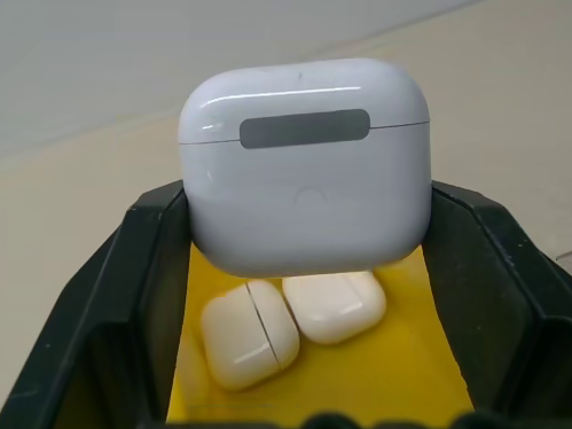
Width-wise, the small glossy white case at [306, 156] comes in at 4.7 centimeters.
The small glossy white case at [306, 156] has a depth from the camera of 8.5 centimeters.
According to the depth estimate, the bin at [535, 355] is 6.2 centimeters from the camera.
